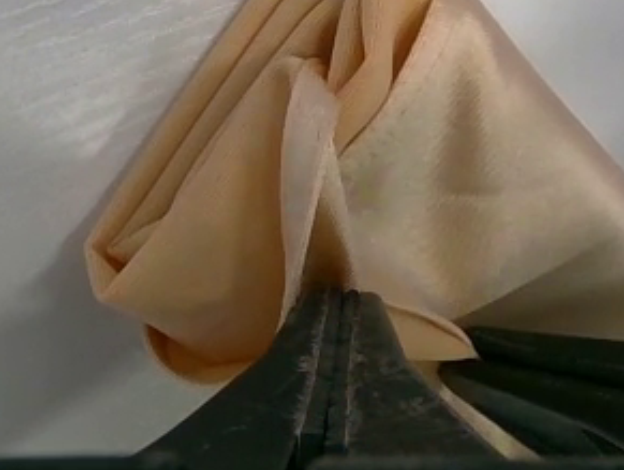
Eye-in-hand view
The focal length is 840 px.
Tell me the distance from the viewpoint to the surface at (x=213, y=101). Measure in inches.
~5.8in
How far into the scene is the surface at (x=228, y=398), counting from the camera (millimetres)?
~96mm
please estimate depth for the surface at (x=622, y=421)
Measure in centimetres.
~15.3cm
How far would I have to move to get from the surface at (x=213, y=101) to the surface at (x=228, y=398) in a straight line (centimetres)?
~6.8cm
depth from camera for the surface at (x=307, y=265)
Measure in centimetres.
~14.6cm
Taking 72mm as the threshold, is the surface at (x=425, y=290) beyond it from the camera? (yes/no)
yes
